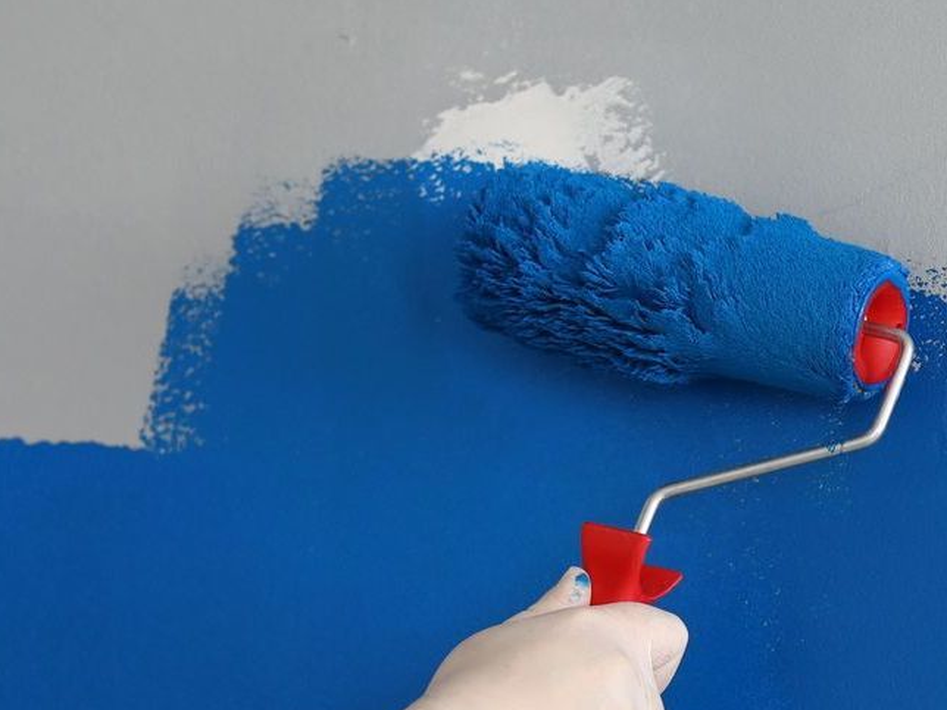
Measured along its longest side, the red roller end cap is about 4.2 cm.
